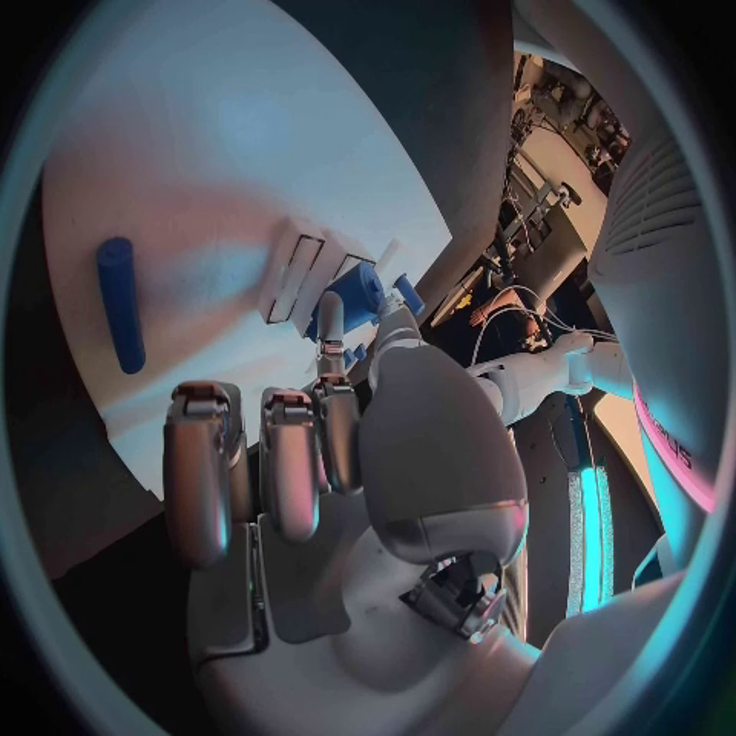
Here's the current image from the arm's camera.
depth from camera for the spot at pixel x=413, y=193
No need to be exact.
148 mm.
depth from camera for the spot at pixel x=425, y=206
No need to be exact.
174 mm.
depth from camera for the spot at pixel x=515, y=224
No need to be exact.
964 mm.
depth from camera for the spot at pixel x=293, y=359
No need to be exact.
218 mm.
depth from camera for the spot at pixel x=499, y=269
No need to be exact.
679 mm.
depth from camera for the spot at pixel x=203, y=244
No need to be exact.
70 mm.
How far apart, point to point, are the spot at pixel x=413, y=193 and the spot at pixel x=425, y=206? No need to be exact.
34 mm.
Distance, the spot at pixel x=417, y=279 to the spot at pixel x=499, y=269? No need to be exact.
612 mm.
